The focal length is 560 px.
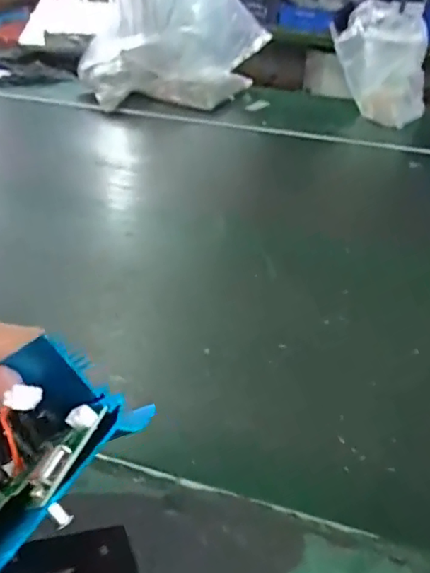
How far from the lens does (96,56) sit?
3.952 feet

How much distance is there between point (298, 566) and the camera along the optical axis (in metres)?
0.36

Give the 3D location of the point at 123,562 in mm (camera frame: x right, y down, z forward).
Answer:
(-33, 99, 197)

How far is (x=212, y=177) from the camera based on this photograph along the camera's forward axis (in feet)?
3.49

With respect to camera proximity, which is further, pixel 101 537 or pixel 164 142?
pixel 164 142

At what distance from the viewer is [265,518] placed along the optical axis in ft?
1.29

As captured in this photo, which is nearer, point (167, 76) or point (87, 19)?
point (167, 76)

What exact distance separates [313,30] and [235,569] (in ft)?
9.04

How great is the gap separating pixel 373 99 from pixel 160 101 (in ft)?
1.44

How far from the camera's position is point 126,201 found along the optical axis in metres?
0.96

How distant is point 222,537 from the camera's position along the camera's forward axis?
1.261ft

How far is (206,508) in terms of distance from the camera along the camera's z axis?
1.318 ft

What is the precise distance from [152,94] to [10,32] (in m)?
0.68

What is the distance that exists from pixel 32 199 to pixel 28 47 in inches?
25.88

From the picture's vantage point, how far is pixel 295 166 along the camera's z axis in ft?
3.40

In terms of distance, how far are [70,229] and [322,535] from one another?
732 millimetres

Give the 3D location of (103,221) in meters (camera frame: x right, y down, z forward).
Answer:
(-0.193, -0.112, 0.974)

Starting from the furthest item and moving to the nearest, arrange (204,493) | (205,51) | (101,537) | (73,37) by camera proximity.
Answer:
(73,37) > (205,51) > (204,493) > (101,537)

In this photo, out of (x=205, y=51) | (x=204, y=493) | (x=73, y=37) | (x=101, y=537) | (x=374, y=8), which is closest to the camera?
(x=101, y=537)

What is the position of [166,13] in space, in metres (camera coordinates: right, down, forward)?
(-0.113, -0.639, 1.324)

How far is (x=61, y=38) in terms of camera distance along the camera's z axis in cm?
140.6

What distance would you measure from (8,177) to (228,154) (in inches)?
15.81

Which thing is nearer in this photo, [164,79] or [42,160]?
[42,160]
